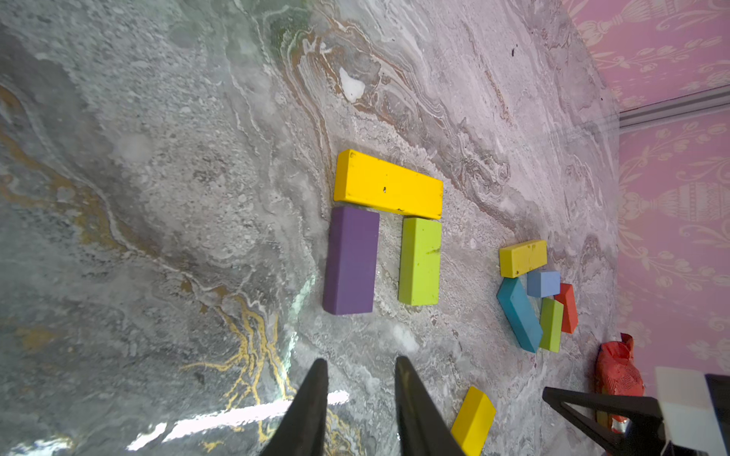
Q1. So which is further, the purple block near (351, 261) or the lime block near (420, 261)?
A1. the lime block

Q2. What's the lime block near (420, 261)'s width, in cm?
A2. 3.2 cm

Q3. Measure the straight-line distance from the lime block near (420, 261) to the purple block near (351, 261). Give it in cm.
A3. 6.1 cm

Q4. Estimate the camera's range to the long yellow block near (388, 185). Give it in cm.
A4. 17.3 cm

